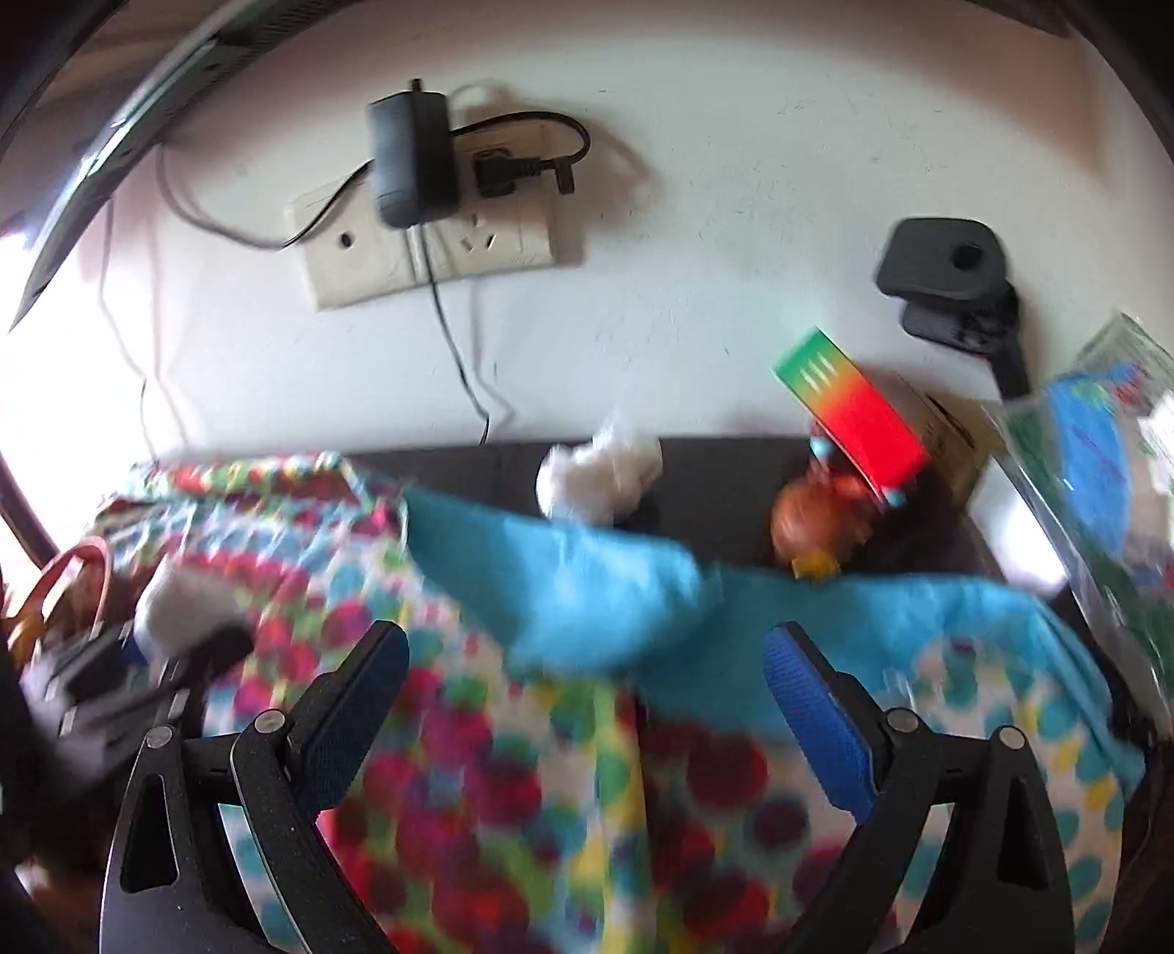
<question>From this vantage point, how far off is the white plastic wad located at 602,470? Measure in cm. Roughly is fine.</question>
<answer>22 cm</answer>
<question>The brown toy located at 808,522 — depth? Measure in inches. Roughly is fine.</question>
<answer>7 in</answer>
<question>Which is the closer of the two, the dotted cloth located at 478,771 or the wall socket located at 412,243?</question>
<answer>The dotted cloth</answer>
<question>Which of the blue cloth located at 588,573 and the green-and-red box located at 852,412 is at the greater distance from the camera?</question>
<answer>The blue cloth</answer>
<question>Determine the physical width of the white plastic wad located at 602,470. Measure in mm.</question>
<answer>42 mm</answer>
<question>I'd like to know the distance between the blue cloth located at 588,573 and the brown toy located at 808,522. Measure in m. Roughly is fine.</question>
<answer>0.10 m</answer>
